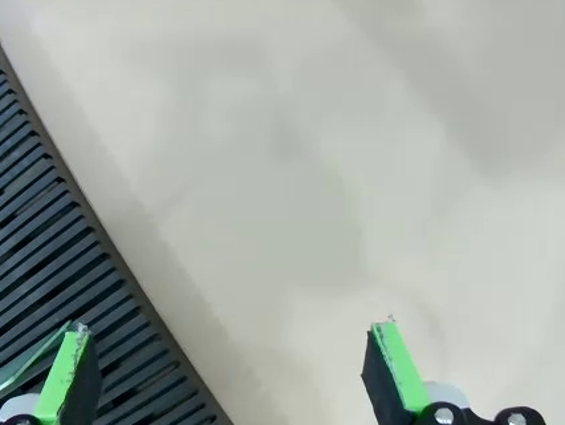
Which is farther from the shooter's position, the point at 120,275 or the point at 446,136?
the point at 446,136

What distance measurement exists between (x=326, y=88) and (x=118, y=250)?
0.471 feet

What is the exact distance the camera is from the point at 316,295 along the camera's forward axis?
0.25 metres

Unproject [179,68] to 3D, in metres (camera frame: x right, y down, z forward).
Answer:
(-0.057, -0.081, 0.259)

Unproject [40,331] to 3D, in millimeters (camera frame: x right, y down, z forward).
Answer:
(-125, 63, 223)

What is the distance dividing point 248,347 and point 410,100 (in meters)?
0.16

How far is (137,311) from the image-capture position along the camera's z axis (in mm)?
229

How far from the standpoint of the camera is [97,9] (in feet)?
0.86

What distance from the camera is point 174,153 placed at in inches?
9.98

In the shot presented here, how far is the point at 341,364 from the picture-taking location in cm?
24.3

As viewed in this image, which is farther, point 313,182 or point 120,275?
point 313,182

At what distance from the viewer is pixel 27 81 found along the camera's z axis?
25.8 cm

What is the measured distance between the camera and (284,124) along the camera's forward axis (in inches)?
10.06

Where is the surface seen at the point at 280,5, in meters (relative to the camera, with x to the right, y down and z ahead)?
(0.001, -0.120, 0.263)

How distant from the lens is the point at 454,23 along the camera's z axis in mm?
263

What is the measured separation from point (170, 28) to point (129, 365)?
18.9 cm

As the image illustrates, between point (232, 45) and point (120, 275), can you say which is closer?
point (120, 275)

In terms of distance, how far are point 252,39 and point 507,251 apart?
0.19 metres

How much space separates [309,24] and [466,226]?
14.3cm

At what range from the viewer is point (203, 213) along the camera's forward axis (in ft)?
0.82

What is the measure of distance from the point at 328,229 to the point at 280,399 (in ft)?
0.30
